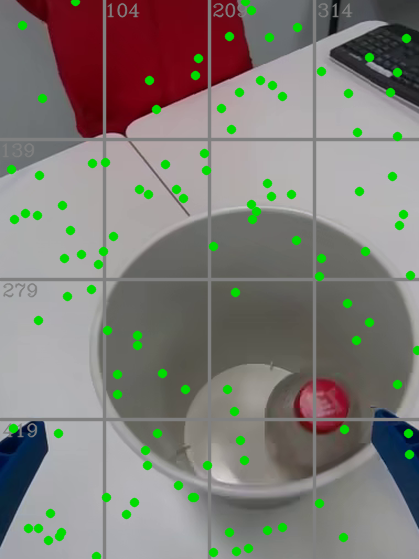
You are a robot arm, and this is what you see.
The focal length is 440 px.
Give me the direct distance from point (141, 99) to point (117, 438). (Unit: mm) ~640 millimeters
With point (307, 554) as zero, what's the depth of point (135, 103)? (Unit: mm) ~460 millimeters
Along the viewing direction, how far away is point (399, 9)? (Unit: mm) ~1908 millimeters
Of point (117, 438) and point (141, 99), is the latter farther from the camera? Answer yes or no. yes
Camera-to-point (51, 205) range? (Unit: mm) ~696 millimeters
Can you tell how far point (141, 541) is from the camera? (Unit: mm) ~401 millimeters
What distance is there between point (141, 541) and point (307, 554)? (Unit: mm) ~157 millimeters
